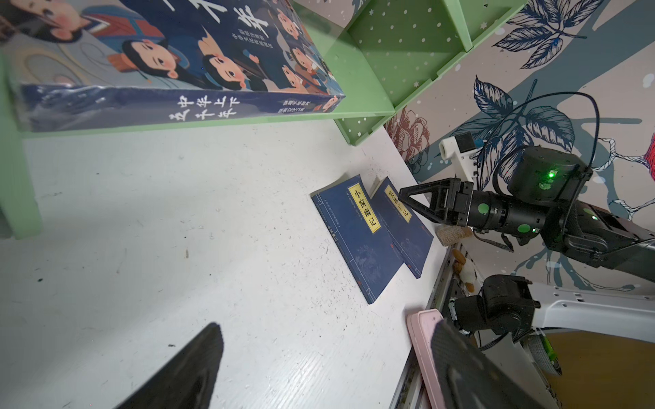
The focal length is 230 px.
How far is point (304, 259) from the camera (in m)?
0.32
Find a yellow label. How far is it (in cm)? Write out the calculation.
Pixel: (355, 189)
Opposite edges: (353, 185), (376, 230)
Span in the image = √((376 − 353)² + (230 − 185)²) = 51 px
Real span ≈ 9.2 cm
Distance from the camera = focal length × real span / span in the image = 230 × 9.2 / 51 = 41.5 cm
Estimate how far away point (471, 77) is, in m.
0.64
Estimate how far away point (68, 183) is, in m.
0.19
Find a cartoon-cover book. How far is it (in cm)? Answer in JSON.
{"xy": [112, 63], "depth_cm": 10.4}
